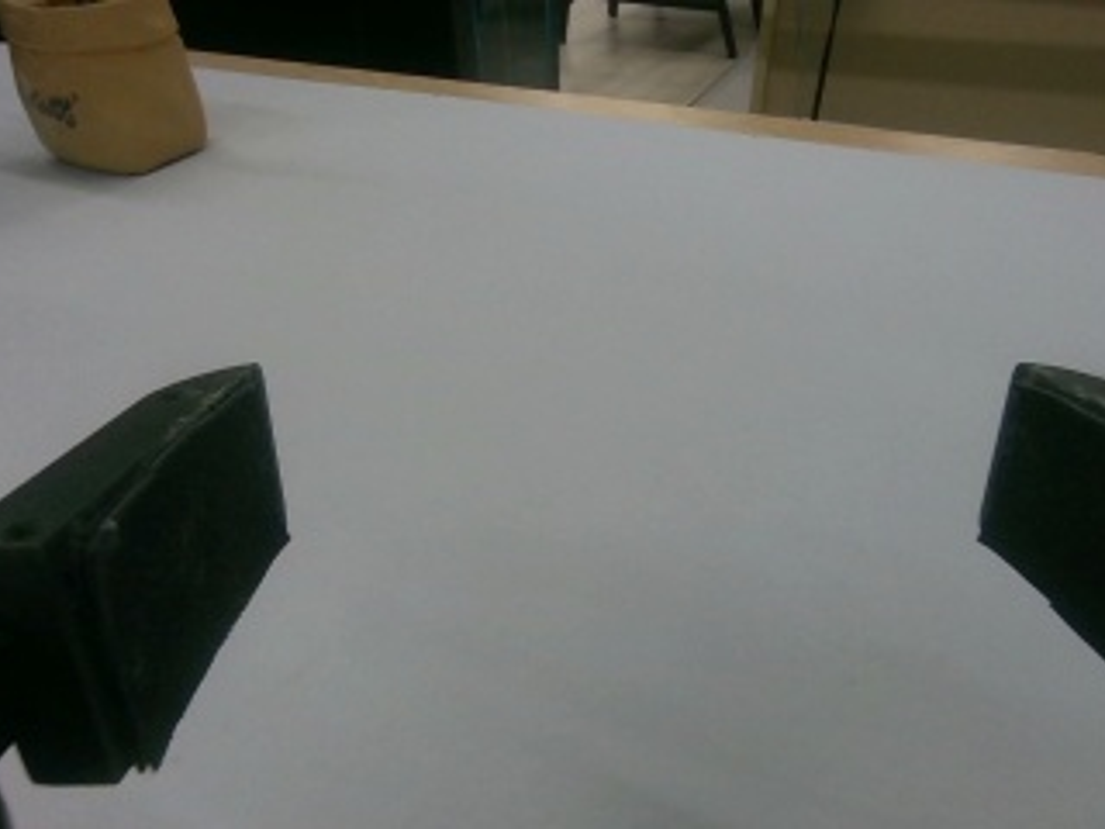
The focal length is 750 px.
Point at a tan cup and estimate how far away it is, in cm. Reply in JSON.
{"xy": [98, 60], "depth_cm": 34.3}
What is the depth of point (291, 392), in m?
0.238
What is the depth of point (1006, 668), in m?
0.158
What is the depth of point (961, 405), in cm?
22.7
